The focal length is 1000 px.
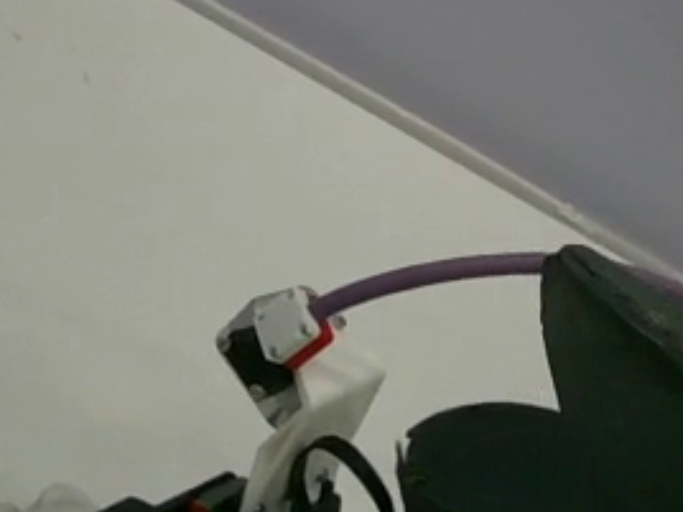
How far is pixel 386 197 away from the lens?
2.381 feet

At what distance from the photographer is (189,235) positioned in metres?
0.596

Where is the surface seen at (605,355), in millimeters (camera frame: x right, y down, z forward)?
(33, 12, 127)

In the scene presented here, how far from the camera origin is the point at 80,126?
601mm

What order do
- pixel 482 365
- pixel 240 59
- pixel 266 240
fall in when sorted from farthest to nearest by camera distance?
pixel 240 59
pixel 482 365
pixel 266 240

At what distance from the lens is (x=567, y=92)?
789 mm

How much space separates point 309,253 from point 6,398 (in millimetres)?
224

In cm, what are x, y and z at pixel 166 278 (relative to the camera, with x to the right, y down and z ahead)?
(-9.9, 1.2, 56.5)

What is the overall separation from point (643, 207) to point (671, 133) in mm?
78

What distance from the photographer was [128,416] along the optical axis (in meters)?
0.500

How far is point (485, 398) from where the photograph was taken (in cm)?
65.1

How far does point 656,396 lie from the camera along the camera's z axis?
11.0 cm

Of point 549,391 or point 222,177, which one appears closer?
point 222,177

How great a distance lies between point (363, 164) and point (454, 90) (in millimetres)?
120

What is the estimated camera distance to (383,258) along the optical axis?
68.0cm

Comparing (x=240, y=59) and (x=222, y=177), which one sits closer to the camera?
(x=222, y=177)

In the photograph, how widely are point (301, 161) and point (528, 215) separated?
213mm

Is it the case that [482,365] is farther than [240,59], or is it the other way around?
[240,59]

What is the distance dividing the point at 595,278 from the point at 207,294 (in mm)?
457

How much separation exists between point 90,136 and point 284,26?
0.236 m

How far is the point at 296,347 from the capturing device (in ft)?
1.012

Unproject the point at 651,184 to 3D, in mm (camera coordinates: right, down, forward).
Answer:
(258, -61, 840)

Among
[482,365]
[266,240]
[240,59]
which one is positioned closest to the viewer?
[266,240]
